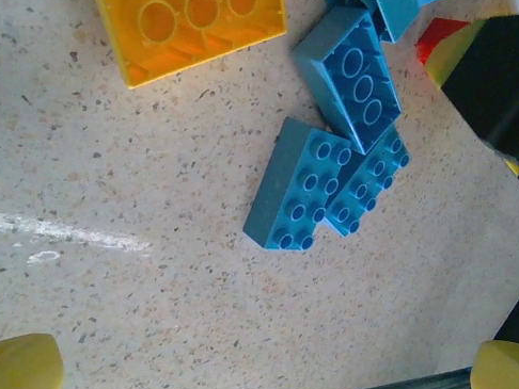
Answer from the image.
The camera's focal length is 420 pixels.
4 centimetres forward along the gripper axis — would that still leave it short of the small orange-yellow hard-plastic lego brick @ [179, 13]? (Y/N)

Y

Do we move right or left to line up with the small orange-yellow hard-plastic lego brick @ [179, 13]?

left

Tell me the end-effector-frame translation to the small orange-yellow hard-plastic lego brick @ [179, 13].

left 2.8 centimetres, then up 6.8 centimetres, then forward 7.5 centimetres

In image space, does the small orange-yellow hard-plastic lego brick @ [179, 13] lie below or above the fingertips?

above

